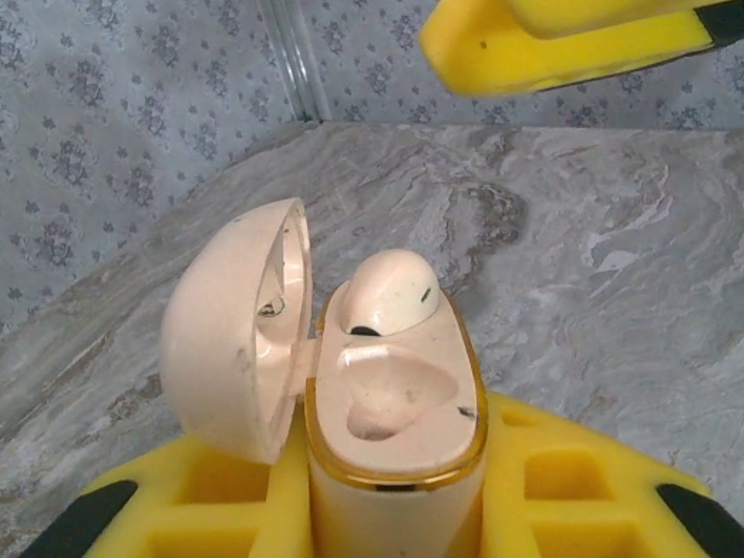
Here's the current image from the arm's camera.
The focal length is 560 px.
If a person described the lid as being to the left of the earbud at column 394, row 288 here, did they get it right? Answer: Yes
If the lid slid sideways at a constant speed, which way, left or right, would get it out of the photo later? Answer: Right
